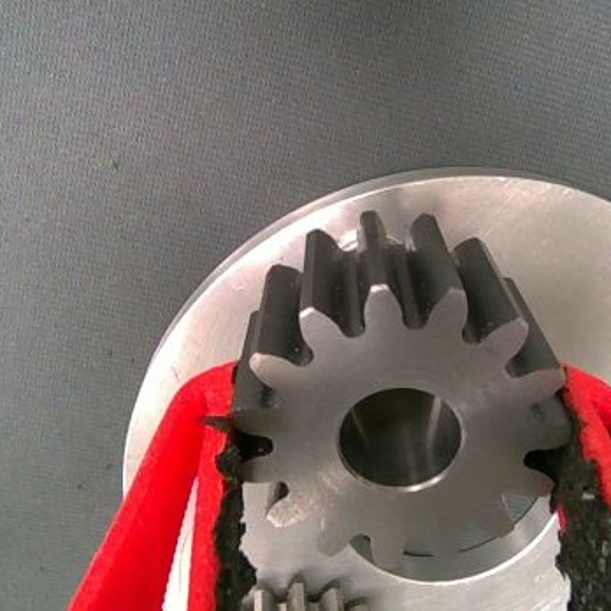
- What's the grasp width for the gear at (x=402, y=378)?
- around 3.9 centimeters
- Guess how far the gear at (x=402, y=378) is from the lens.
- around 8.0 centimeters
